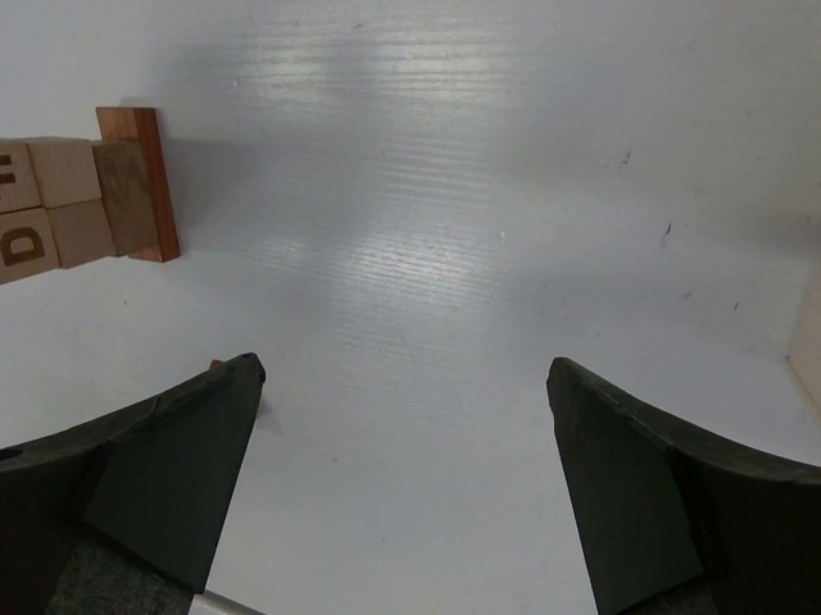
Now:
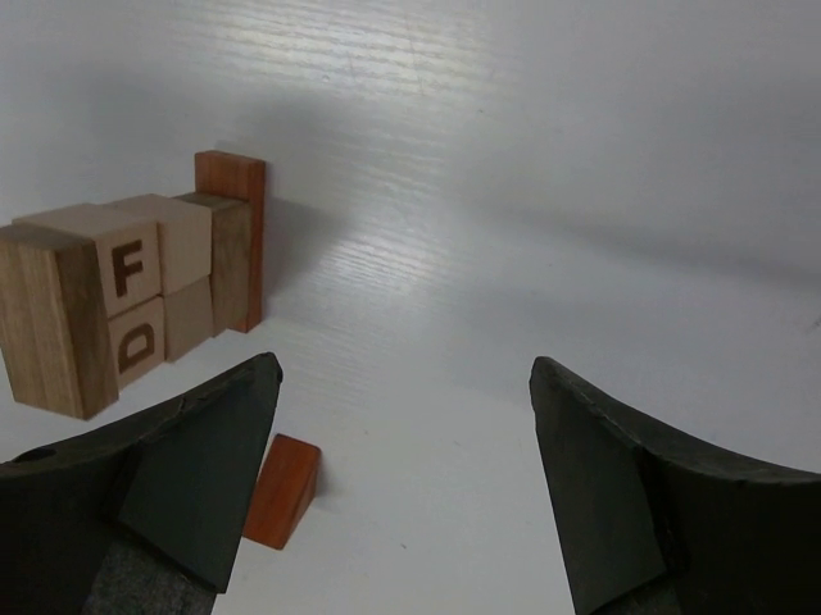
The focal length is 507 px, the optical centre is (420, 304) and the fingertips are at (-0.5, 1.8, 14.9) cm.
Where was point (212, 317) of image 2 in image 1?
[111, 237]
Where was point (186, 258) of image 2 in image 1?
[67, 179]
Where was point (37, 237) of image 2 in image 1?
out of view
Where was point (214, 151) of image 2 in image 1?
[115, 106]
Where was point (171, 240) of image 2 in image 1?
[44, 160]
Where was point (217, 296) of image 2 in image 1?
[114, 220]
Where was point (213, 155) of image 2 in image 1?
[112, 108]
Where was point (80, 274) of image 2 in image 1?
out of view
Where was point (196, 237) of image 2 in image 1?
[77, 163]
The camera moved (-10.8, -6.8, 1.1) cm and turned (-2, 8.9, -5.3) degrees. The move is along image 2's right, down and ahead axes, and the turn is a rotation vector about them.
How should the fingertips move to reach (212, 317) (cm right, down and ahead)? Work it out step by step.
Same point in image 1: (111, 237)
Lens distortion: small
Without the rotation = (111, 237) rotated by (2, -8.9, 5.3) degrees = (-2, 174)
Disparity in x = -2 - 212 = -214 px
Pixels from centre = -2 - 420 = -422 px
Depth = (focal length * move right - pixels from centre * move ahead) / disparity = (507 * (-10.8) - (-422) * 1.1) / (-214) = (-5475.6 - (-464.2)) / (-214) = -5011.4 / (-214) = 23.4 cm
Right of the camera = (x - centre x) * depth / focal length = (212 - 420) * 23.4 / 507 = -9.6 cm
Down from the camera = (y - centre y) * depth / focal length = (317 - 304) * 23.4 / 507 = 0.6 cm
From the fingertips = (right, down, depth) - fingertips = (-9.6, 0.6, 23.4) - (-0.5, 1.8, 14.9) = (-9.1, -1.2, 8.5) cm
Between the fingers? no
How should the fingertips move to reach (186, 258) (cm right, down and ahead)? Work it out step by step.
Same point in image 1: (67, 179)
Lens distortion: small
Without the rotation = (67, 179) rotated by (2, -8.9, 5.3) degrees = (-54, 101)
Disparity in x = -54 - 186 = -240 px
Pixels from centre = -54 - 420 = -474 px
Depth = (focal length * move right - pixels from centre * move ahead) / disparity = (507 * (-10.8) - (-474) * 1.1) / (-240) = (-5475.6 - (-521.4)) / (-240) = -4954.2 / (-240) = 20.6 cm
Right of the camera = (x - centre x) * depth / focal length = (186 - 420) * 20.6 / 507 = -9.5 cm
Down from the camera = (y - centre y) * depth / focal length = (258 - 304) * 20.6 / 507 = -1.9 cm
From the fingertips = (right, down, depth) - fingertips = (-9.5, -1.9, 20.6) - (-0.5, 1.8, 14.9) = (-9.0, -3.7, 5.7) cm
Between the fingers? no
